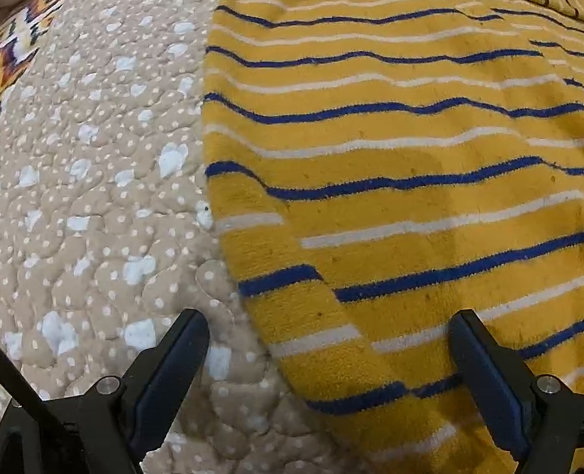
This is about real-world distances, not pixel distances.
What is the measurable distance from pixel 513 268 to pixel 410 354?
5.5 centimetres

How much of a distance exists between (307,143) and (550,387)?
0.130 metres

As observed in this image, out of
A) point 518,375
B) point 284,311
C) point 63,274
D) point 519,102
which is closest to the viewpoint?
point 518,375

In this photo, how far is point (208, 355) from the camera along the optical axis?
11.8 centimetres

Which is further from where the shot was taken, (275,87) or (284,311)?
(275,87)

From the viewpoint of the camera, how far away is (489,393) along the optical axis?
0.247 feet

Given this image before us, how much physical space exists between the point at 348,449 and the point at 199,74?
0.200 m

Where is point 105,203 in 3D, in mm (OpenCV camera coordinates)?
(-90, -15, 147)

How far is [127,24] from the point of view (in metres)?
0.208

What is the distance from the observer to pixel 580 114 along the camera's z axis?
0.131m

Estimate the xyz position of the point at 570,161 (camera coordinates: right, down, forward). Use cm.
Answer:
(14.6, -3.9, 13.4)

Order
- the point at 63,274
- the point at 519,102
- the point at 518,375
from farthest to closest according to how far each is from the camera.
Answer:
1. the point at 519,102
2. the point at 63,274
3. the point at 518,375

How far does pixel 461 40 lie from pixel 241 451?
0.237m

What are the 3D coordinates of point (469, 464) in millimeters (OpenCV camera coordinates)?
(57, 79, 86)

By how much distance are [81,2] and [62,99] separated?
16.1 centimetres

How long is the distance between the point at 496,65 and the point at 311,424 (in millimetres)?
206

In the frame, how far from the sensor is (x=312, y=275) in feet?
0.346

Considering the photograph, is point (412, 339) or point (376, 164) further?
point (376, 164)

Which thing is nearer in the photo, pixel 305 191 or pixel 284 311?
pixel 284 311

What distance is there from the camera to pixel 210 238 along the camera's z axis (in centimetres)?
13.7

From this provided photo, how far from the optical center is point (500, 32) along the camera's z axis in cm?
15.8

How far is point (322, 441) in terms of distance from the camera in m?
0.109

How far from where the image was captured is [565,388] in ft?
0.199
